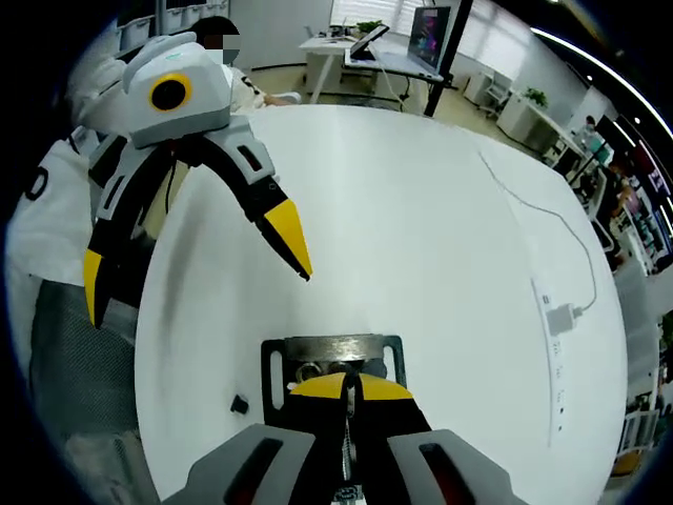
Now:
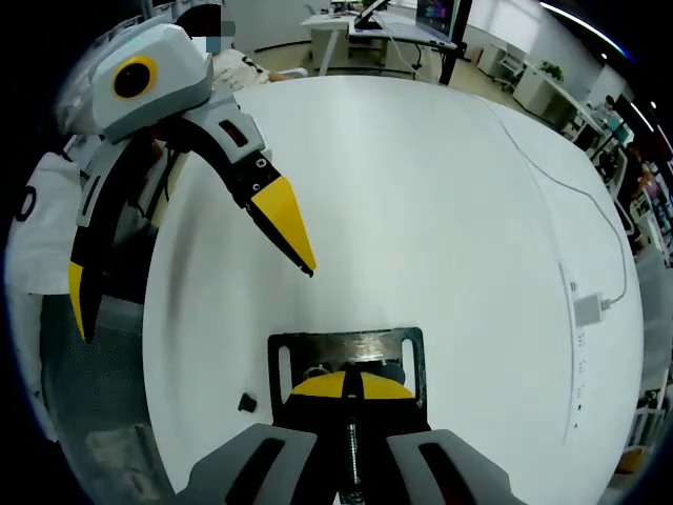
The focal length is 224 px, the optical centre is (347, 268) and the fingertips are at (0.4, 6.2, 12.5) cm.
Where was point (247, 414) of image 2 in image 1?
[239, 415]
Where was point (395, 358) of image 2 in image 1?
[378, 357]
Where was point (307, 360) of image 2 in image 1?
[299, 360]
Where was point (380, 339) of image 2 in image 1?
[364, 341]
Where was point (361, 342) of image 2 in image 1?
[347, 343]
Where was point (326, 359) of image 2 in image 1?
[316, 358]
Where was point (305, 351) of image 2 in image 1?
[297, 353]
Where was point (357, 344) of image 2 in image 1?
[344, 345]
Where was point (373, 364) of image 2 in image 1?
[359, 363]
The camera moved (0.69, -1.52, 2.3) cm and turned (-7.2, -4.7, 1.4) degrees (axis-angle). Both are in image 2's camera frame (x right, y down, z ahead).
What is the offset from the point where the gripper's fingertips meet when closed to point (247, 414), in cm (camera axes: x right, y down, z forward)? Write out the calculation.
Same point in image 1: (239, 415)
Lens distortion: significant, but it mostly cancels in the depth
Without the rotation = (239, 415) rotated by (7.2, 4.7, -1.4) degrees = (270, 376)
Parallax in y = 376 - 414 = -38 px
Pixels from centre = 376 - 268 = 108 px
Depth = (focal length × move down - pixels from centre × move ahead) / parallax = (224 × (-1.52) - 108 × 2.3) / (-38) = (-340.48 - 248.4) / (-38) = -588.88 / (-38) = 15.5 cm
Right of the camera ≈ -9.0 cm
Down from the camera ≈ 13.1 cm
Offset = (right, down, depth) - fingertips = (-9.0, 13.1, 15.5) - (0.4, 6.2, 12.5) = (-9.4, 6.9, 3.0) cm
Between the fingers? no
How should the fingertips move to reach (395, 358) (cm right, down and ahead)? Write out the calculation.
Same point in image 1: (378, 357)
Lens distortion: small
Without the rotation = (378, 357) rotated by (7.2, 4.7, -1.4) degrees = (397, 326)
Parallax in y = 326 - 358 = -32 px
Pixels from centre = 326 - 268 = 58 px
Depth = (focal length × move down - pixels from centre × move ahead) / parallax = (224 × (-1.52) - 58 × 2.3) / (-32) = (-340.48 - 133.4) / (-32) = -473.88 / (-32) = 14.8 cm
Right of the camera ≈ 3.4 cm
Down from the camera ≈ 6.4 cm
Offset = (right, down, depth) - fingertips = (3.4, 6.4, 14.8) - (0.4, 6.2, 12.5) = (3.0, 0.2, 2.3) cm
Between the fingers? no
